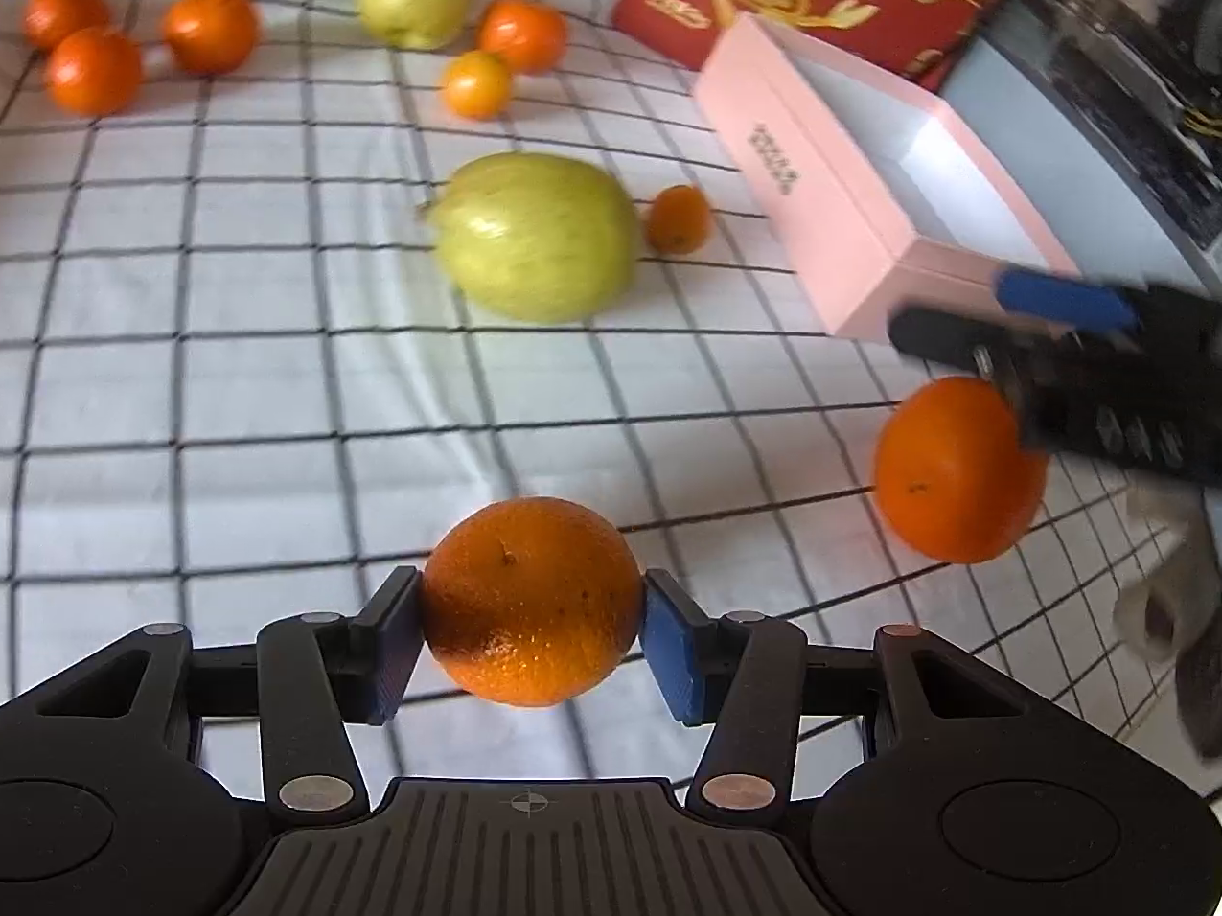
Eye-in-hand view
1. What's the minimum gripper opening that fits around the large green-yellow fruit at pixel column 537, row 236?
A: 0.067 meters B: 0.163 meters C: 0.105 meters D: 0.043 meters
A
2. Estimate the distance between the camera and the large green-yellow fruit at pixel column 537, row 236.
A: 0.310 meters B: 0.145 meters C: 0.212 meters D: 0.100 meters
C
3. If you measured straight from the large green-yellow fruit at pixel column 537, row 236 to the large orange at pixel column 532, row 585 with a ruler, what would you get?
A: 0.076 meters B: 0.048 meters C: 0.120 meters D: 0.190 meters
C
